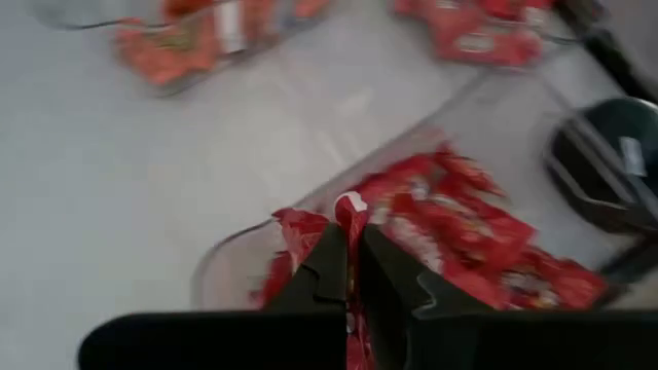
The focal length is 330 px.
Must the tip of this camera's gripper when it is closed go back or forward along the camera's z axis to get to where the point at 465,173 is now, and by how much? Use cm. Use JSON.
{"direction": "forward", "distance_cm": 15.5}

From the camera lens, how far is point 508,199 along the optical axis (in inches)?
12.10

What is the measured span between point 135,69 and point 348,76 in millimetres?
205

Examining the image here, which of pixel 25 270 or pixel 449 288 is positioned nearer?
pixel 449 288

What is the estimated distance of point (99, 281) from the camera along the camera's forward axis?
271 mm

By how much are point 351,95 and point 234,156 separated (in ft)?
0.411

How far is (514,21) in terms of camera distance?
33.2 cm

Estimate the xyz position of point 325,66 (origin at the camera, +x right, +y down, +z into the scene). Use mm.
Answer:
(-3, -119, 329)

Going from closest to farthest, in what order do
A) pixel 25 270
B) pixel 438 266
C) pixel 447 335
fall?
pixel 447 335
pixel 438 266
pixel 25 270

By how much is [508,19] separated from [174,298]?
408 millimetres

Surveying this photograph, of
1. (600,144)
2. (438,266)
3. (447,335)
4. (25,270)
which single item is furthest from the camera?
(600,144)

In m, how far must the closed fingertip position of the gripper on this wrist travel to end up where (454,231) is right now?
0.146

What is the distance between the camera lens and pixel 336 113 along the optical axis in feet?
1.044

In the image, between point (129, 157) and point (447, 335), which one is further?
point (129, 157)

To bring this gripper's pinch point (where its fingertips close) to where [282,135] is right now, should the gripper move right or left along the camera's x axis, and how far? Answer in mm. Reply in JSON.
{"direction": "left", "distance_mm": 53}

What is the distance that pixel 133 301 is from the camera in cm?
26.9

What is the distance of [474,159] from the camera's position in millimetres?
314

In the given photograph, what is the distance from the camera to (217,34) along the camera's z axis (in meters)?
0.296

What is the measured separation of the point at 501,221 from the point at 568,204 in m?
0.122

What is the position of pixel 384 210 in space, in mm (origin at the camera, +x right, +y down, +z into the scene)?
(39, 17, 234)

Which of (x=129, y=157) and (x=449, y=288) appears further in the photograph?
(x=129, y=157)

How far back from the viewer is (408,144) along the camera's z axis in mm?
315

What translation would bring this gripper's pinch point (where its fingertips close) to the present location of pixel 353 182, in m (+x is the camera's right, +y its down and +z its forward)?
(0.012, -0.022, 0.193)

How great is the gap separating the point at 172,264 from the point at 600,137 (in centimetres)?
40.2

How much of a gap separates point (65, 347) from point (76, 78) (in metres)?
0.236

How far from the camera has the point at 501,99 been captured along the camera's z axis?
33.2cm

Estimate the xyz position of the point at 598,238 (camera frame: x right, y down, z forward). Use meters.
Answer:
(0.250, 0.049, 0.303)
